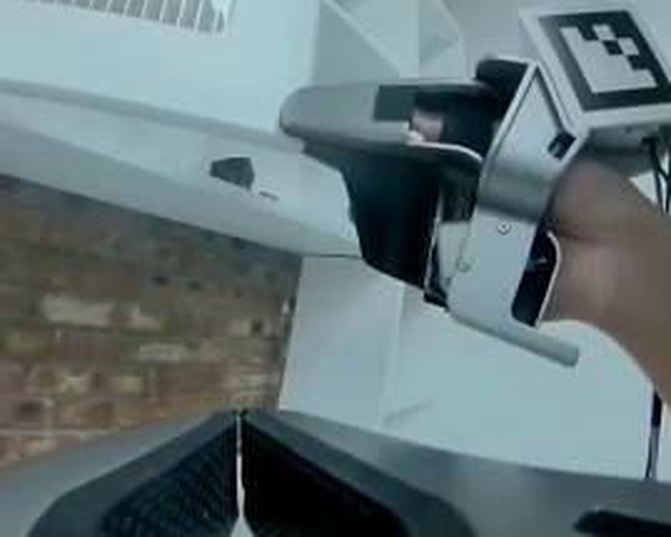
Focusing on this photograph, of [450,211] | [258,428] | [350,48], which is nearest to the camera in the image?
[258,428]

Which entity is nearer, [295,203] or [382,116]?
[382,116]

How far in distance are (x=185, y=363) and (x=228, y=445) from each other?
644mm

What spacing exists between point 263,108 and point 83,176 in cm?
26.8

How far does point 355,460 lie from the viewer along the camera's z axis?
8.1cm

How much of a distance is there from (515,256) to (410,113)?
0.08 m

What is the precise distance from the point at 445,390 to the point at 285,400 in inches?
14.94

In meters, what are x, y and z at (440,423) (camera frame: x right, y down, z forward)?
(0.259, 0.369, 0.901)

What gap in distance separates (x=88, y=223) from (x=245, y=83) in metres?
0.45

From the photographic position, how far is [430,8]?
808 millimetres

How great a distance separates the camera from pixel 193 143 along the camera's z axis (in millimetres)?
302

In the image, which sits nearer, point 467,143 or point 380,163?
point 467,143

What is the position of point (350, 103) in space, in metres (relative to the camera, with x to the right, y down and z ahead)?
(0.010, -0.081, 0.178)

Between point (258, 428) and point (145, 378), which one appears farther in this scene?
point (145, 378)

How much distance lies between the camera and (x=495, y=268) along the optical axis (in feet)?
0.51

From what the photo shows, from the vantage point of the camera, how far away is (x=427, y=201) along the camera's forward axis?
19.2 cm

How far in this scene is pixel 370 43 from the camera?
1.834 feet

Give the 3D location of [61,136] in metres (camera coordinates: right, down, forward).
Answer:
(-0.195, -0.095, 0.212)

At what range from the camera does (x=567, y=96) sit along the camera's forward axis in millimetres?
136

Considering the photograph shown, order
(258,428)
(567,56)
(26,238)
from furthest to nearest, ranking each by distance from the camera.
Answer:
(26,238), (567,56), (258,428)

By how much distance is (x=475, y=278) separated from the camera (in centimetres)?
15.8

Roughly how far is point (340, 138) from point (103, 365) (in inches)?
22.48

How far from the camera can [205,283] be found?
693 mm
